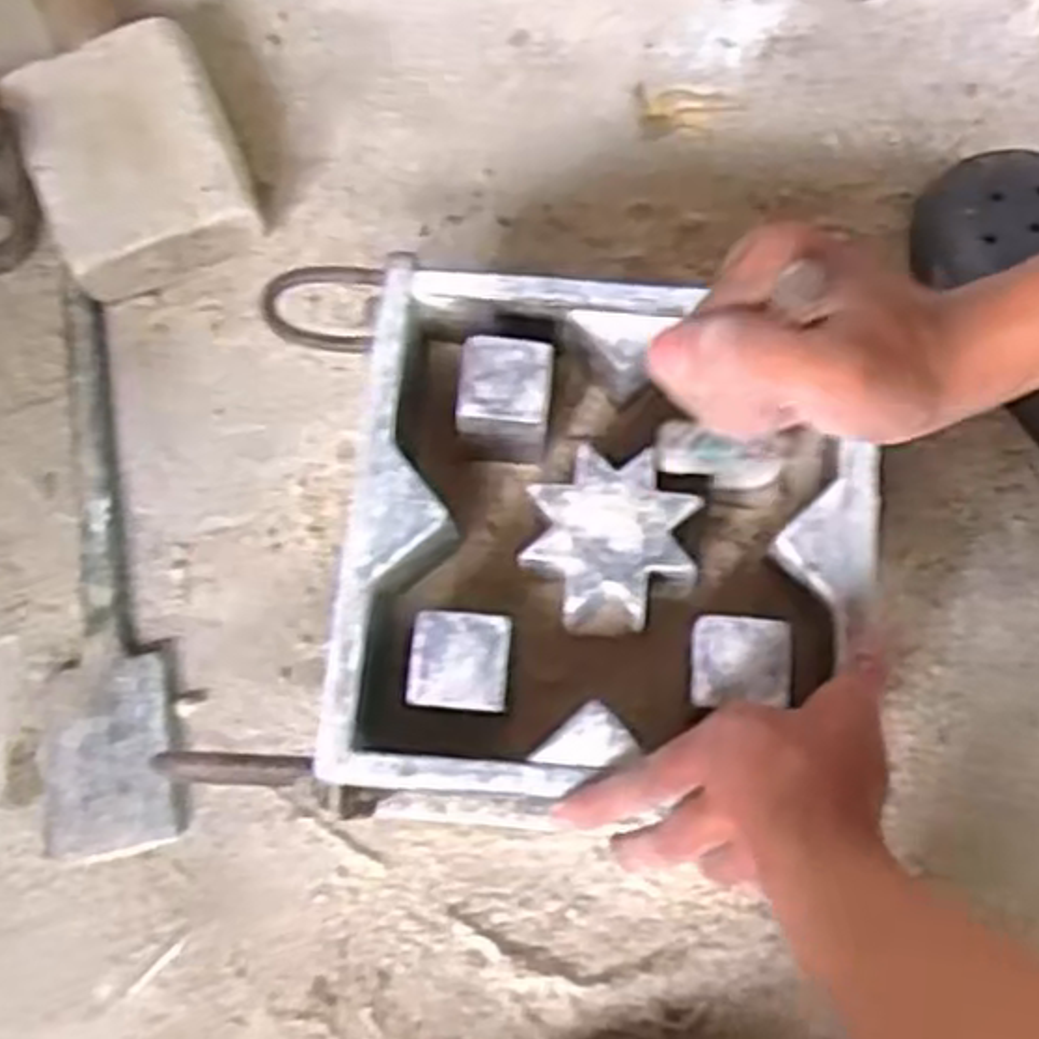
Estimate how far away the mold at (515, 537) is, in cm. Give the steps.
Edges: (157, 763), (877, 451)
Actual span ≈ 36.1 cm
Span in pixels = √((877 − 157)² + (763 − 451)²) = 785 px
Focal length ≈ 1230 px
Distance from the camera = focal length × actual span / span in pixels = 1230 × 36.1 / 785 = 56.6 cm
